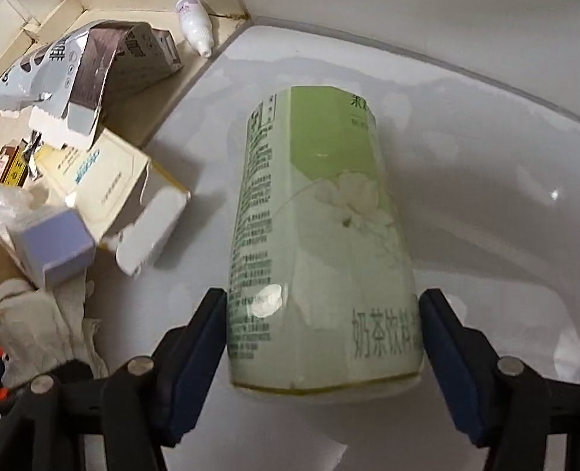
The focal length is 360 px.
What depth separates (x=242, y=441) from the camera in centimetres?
14.9

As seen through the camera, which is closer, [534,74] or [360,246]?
[360,246]

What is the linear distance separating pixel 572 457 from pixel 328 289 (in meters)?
0.077

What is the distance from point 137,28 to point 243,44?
0.284ft

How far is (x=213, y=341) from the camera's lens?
100 millimetres

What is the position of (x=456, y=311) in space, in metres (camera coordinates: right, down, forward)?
(0.069, 0.033, 0.138)

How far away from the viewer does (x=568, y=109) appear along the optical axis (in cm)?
13.7

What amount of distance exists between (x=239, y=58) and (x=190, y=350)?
8.50 inches

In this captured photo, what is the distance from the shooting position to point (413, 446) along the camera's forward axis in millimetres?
125

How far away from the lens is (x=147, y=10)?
320 mm

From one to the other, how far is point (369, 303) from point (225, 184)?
12.9cm

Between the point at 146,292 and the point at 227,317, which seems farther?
the point at 146,292

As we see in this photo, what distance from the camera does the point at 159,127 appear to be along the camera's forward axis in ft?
0.786

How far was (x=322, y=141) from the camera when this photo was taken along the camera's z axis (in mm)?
117

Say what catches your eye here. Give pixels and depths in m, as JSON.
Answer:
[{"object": "small white bottle", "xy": [196, 24], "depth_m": 0.235}, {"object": "pale green milk-tea carton", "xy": [323, 241], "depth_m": 0.101}]

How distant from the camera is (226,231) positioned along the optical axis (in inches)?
7.45

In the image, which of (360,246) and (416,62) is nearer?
(360,246)

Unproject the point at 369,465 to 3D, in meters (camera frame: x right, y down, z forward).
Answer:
(0.031, 0.099, 0.128)
